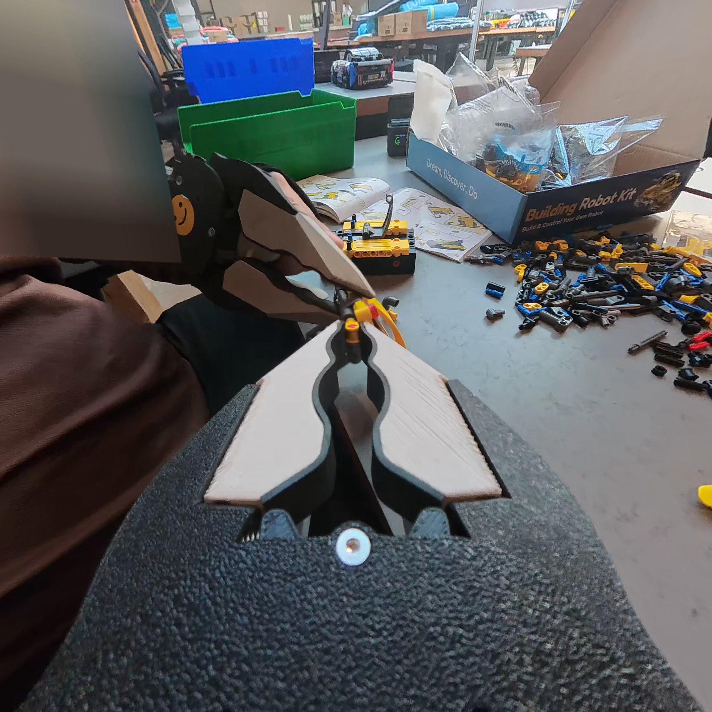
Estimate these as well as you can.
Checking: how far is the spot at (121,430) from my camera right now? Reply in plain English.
225 millimetres.
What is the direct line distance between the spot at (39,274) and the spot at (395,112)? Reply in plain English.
Straight line: 645 millimetres.
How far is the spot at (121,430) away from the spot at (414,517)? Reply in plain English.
The distance is about 246 millimetres.
